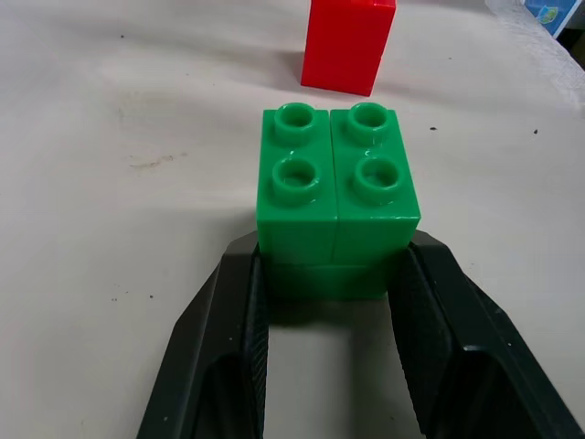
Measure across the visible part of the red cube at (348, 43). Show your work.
Real size ≈ 3.1 cm
Opposite edges: (306, 39), (383, 48)
Apparent size = √((383 − 306)² + (48 − 39)²) = 78 px
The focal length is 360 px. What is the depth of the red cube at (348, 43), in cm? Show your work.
Distance from the camera = focal length × real size / apparent size = 360 × 3.1 / 78 = 14.3 cm
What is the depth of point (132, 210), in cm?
10.8
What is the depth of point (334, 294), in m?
0.096
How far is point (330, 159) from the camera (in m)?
0.082
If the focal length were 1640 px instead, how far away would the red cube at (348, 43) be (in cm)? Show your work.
Distance from the camera = focal length × real size / apparent size = 1640 × 3.1 / 78 = 65.2 cm
